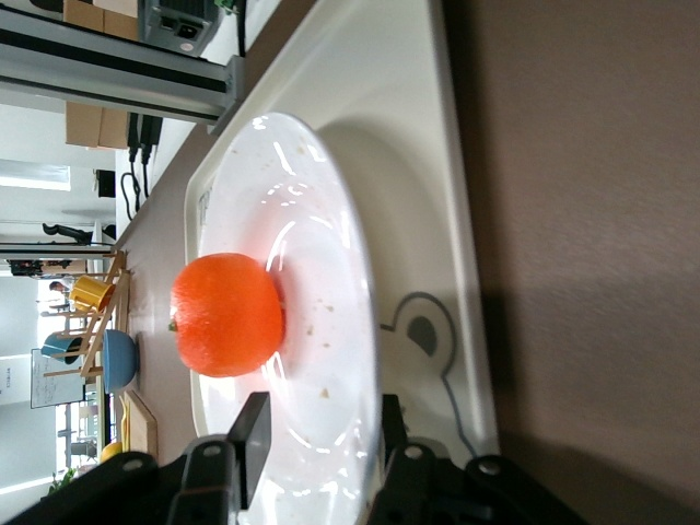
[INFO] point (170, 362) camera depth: 59 cm
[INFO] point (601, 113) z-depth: 11 cm
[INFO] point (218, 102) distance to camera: 35 cm
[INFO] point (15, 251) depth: 117 cm
